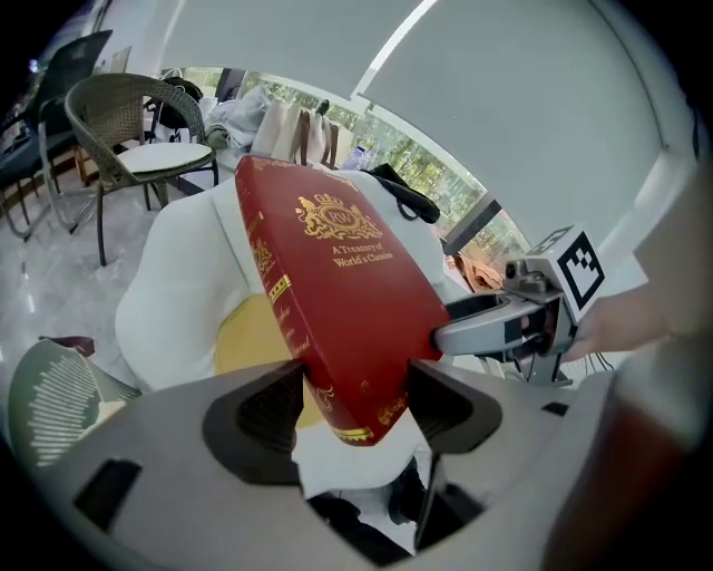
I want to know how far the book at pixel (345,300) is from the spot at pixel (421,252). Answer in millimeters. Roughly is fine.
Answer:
422 millimeters.
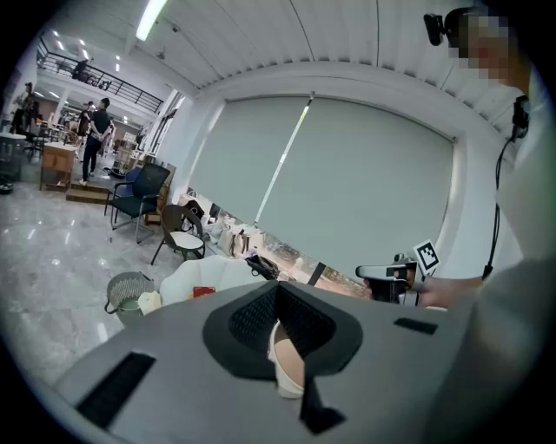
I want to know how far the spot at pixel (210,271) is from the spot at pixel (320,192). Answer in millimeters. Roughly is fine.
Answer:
1220 millimeters.
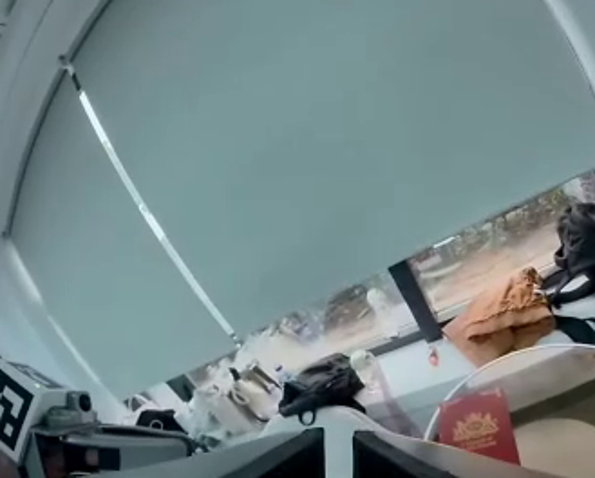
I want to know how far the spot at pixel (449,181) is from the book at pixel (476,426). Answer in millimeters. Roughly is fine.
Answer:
721 millimeters.
